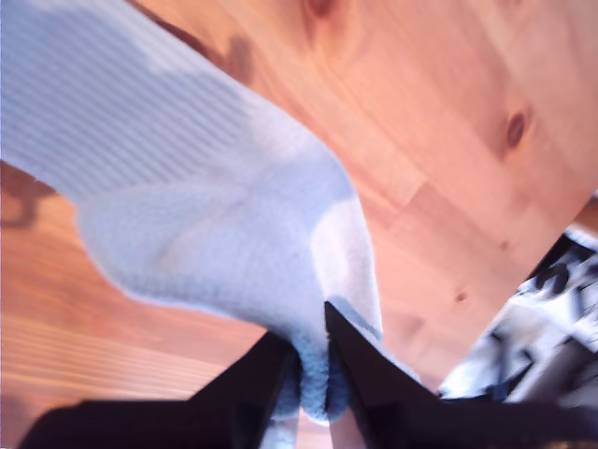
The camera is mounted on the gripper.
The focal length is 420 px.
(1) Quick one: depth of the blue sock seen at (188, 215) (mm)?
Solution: 191 mm
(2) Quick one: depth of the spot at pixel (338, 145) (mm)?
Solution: 256 mm
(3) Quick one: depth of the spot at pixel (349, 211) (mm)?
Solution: 252 mm
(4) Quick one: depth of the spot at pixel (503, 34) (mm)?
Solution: 277 mm
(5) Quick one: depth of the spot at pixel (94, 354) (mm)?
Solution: 241 mm
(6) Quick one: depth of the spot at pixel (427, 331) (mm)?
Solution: 386 mm
